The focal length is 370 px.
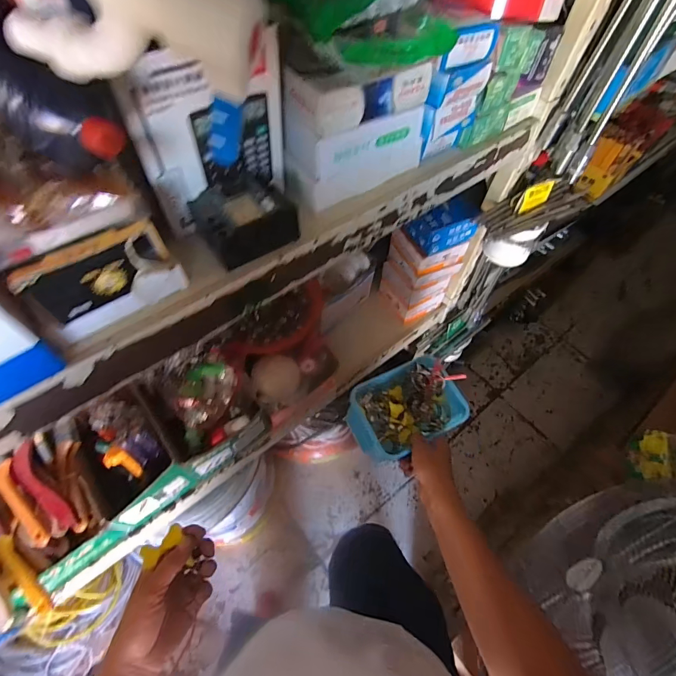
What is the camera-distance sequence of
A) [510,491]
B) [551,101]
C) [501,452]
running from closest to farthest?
[551,101], [510,491], [501,452]

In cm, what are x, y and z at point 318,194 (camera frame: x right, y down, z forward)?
(-1.9, -13.9, 35.8)

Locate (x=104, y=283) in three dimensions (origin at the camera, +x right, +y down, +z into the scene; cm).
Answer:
(-16.4, -3.8, 25.8)

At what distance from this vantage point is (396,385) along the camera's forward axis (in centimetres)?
59.9

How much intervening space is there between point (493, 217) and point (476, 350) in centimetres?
117.5

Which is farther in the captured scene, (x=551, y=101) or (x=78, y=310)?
(x=551, y=101)

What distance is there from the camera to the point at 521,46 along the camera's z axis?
0.374 metres

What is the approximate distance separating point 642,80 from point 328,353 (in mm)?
595

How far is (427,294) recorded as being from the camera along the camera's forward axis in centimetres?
77.9

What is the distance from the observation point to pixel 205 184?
0.325m

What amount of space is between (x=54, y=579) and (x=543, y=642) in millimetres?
602

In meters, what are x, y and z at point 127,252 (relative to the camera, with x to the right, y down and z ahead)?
(-0.144, -0.058, 0.252)

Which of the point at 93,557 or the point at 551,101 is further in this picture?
the point at 93,557

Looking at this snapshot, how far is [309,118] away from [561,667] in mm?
526

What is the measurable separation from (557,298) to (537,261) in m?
0.693

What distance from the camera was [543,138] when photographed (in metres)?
0.508

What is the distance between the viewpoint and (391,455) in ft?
1.803

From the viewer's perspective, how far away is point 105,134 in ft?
0.605

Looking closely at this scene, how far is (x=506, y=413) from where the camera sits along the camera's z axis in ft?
5.277

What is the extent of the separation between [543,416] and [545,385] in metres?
0.146

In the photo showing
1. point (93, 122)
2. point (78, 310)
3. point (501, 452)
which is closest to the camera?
point (93, 122)

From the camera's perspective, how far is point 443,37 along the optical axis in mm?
304

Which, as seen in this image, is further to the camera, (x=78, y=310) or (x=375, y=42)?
(x=375, y=42)
